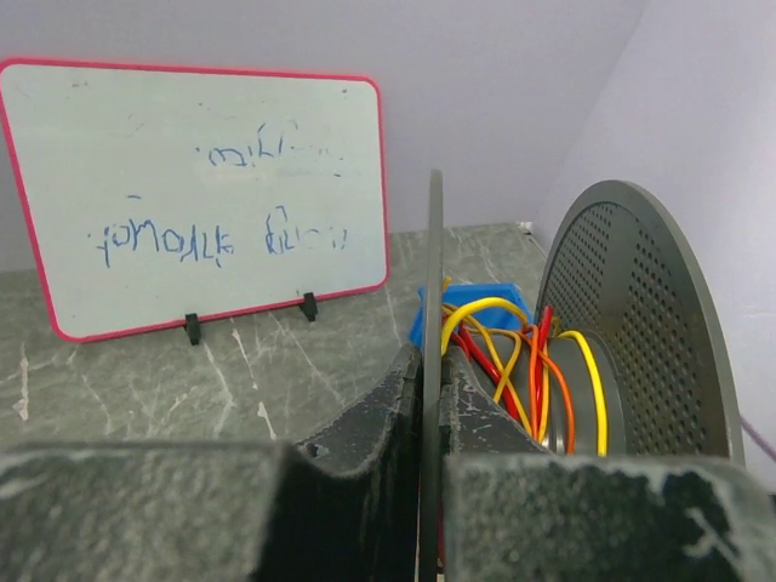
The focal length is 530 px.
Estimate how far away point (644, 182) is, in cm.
90.8
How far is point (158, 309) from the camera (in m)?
0.632
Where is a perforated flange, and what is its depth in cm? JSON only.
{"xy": [625, 291], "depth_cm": 17.1}
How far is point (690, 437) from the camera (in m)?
0.130
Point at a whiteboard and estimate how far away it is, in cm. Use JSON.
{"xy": [200, 172], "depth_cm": 62.5}
